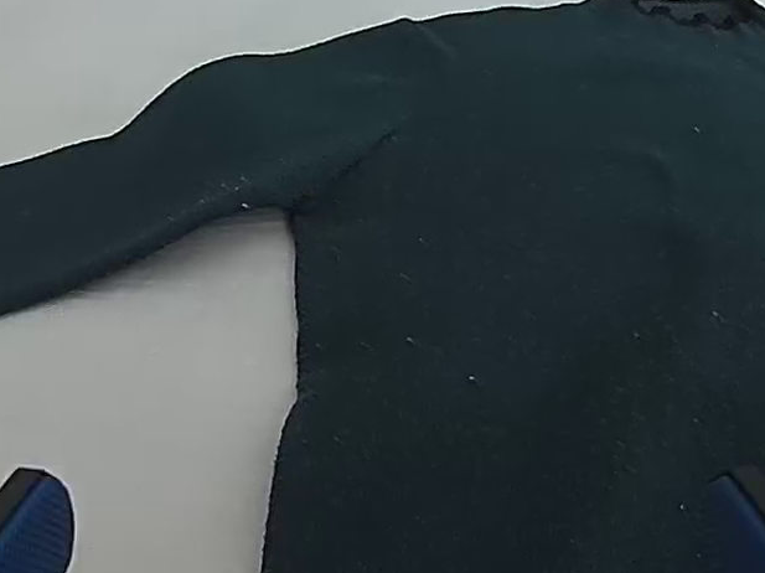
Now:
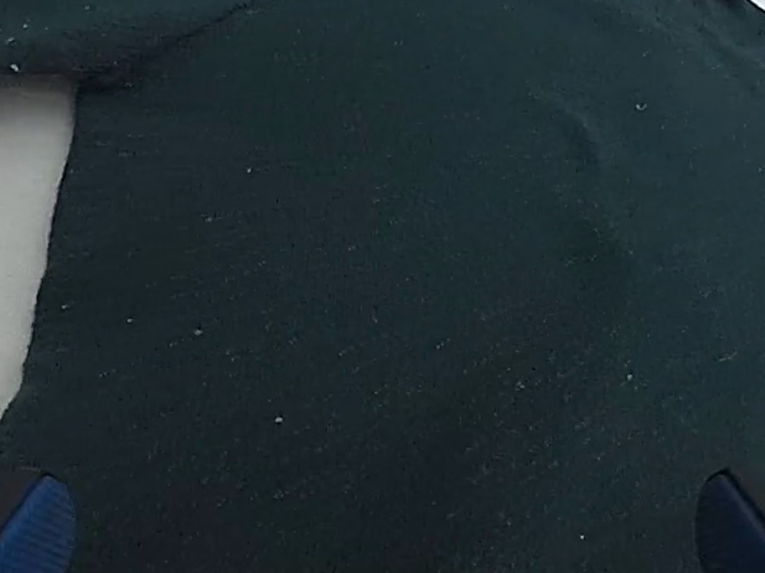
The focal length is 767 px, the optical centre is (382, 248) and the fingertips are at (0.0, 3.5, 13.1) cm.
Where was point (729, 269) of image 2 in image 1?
out of view
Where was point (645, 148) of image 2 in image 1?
[708, 160]
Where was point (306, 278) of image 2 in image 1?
[477, 302]
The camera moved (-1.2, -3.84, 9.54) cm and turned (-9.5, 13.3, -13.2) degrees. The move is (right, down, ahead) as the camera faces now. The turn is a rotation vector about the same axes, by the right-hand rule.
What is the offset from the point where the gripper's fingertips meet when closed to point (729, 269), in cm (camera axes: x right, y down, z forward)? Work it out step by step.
Match in image 1: out of view, so can't triangulate
Estimated depth ≈ 26.0 cm
Right of the camera ≈ 12.7 cm
Down from the camera ≈ 0.8 cm
From the fingertips = (right, down, depth) - fingertips = (12.7, 0.8, 26.0) - (0.0, 3.5, 13.1) = (12.7, -2.7, 12.9) cm
Between the fingers? no
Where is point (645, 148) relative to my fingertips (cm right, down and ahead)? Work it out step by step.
Match in image 1: (708, 160)
Lens distortion: too large to triangulate
Estimated depth ≈ 28.6 cm
Right of the camera ≈ 10.3 cm
Down from the camera ≈ -3.9 cm
From the fingertips = (right, down, depth) - fingertips = (10.3, -3.9, 28.6) - (0.0, 3.5, 13.1) = (10.3, -7.4, 15.5) cm
Between the fingers? no
